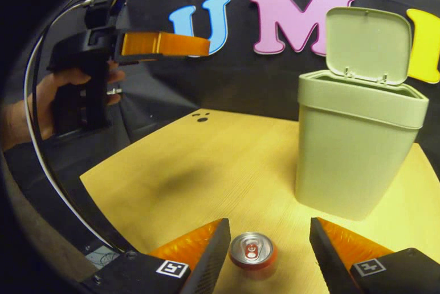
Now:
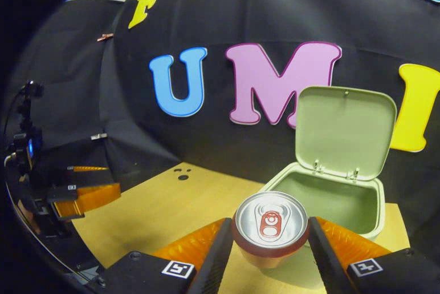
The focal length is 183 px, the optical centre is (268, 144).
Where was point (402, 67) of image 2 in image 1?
[409, 10]
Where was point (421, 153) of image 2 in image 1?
[437, 86]
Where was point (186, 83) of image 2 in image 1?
[209, 26]
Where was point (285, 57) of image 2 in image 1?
out of view
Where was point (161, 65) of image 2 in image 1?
[182, 15]
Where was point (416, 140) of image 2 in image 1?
[432, 72]
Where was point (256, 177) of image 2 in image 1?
[280, 114]
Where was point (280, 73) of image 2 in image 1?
[302, 10]
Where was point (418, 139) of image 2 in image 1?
[432, 71]
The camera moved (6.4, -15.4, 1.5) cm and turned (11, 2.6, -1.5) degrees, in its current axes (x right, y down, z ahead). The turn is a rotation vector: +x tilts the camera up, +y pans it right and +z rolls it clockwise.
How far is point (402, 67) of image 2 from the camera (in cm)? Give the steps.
Same point in image 1: (409, 10)
Lens distortion: too large to triangulate
Depth: about 34.2 cm
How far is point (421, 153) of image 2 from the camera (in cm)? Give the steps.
Same point in image 1: (437, 86)
Lens distortion: too large to triangulate
Depth: about 42.3 cm
